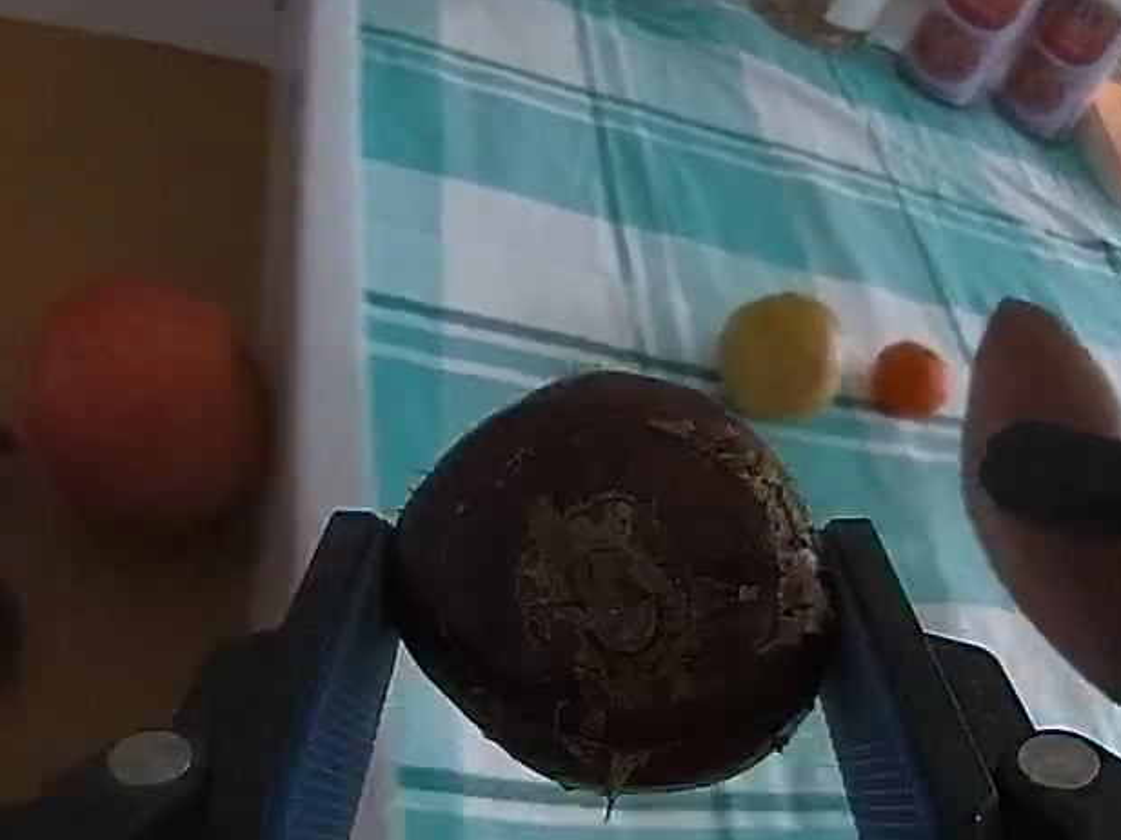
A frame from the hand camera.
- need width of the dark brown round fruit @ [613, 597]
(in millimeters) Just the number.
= 44
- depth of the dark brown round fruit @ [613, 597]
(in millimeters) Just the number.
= 102
